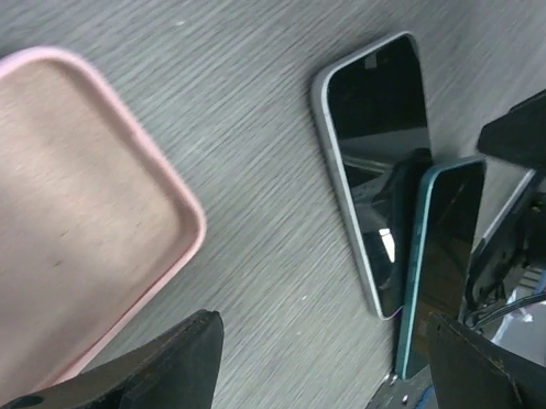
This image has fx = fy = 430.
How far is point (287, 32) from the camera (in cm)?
17.0
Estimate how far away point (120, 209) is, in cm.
14.2
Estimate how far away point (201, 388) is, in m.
0.12
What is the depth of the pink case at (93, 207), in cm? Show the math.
Real size: about 9.1 cm
Edge pixels: (93, 68), (93, 357)
Size in pixels = 357 - 68 = 289 px
Depth = focal length * real size / size in pixels = 430 * 9.1 / 289 = 13.5 cm
